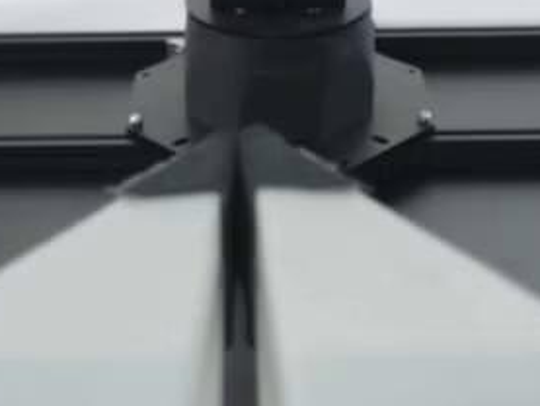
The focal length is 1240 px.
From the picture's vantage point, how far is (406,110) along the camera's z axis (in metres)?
0.78

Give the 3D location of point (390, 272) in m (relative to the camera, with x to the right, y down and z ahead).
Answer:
(0.008, 0.005, 0.083)

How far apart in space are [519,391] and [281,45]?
1.977 feet

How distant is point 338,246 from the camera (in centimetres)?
8.8

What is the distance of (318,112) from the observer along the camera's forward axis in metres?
0.69

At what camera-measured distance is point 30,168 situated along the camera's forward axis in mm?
795

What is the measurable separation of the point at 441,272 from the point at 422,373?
0.051ft

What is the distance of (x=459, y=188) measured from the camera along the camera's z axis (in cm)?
77.3

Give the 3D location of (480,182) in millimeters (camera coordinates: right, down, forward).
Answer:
(130, -13, 778)

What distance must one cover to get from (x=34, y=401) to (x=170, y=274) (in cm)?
1.9

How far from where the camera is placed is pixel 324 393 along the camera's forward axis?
0.07 m

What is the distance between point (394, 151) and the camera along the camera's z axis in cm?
74.8

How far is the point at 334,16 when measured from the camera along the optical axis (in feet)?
2.22

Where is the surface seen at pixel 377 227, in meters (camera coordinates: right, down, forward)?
(0.008, 0.002, 0.091)

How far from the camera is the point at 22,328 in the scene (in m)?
0.07

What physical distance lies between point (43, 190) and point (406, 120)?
23.0cm
